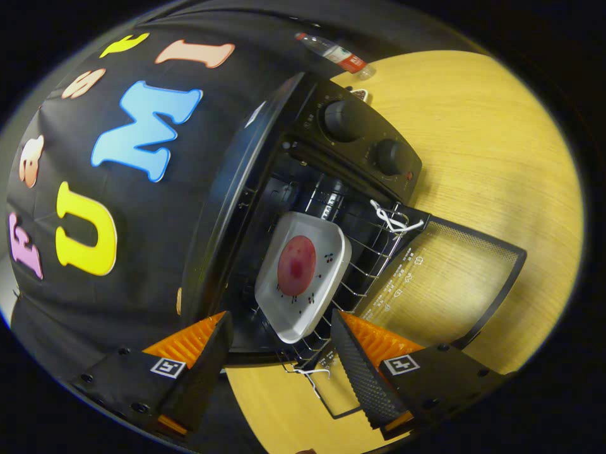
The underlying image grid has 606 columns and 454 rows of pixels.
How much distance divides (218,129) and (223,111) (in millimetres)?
72

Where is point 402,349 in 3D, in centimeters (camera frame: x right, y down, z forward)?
(5.6, 7.4, 8.3)

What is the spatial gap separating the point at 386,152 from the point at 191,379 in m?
0.217

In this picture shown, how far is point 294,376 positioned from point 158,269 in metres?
0.562

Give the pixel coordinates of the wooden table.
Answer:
[506, 157]

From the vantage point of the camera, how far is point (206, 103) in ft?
1.522

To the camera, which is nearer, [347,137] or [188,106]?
[347,137]

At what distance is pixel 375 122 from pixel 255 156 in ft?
0.364

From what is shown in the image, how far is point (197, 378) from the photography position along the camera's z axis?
0.188ft

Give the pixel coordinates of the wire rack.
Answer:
(363, 252)

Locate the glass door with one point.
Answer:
(442,284)

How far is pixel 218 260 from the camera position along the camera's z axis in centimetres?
12.9

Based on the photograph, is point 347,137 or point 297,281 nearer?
point 347,137

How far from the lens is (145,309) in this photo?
0.545 m

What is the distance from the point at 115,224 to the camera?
44.8 centimetres

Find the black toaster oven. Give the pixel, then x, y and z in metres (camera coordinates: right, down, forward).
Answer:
(254, 188), at (-0.030, -0.028, 0.128)

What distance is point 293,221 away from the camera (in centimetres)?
25.7

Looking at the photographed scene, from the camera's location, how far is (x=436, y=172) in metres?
0.205

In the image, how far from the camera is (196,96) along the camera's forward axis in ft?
1.451

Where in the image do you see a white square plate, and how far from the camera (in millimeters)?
[303,285], 209 millimeters

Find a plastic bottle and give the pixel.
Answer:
(335, 53)

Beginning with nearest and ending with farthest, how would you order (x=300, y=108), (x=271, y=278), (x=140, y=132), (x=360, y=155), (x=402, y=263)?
(x=300, y=108) → (x=360, y=155) → (x=402, y=263) → (x=271, y=278) → (x=140, y=132)

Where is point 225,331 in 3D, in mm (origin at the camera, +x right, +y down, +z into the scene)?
(-53, 84, 119)
